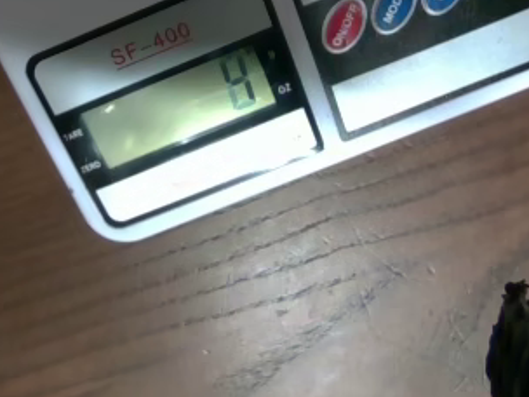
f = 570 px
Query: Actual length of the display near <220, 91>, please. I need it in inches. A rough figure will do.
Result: That's around 2 inches.
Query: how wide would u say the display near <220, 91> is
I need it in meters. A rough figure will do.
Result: 0.02 meters or so.
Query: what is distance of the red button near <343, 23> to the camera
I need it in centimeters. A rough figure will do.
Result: It's 15 centimeters away.
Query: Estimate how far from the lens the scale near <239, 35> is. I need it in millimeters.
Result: I'd say 153 millimeters.
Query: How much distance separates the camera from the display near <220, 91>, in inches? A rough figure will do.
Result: Estimated at 6 inches.
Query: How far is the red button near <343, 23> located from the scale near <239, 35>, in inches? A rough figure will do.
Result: Straight line: 1 inch.
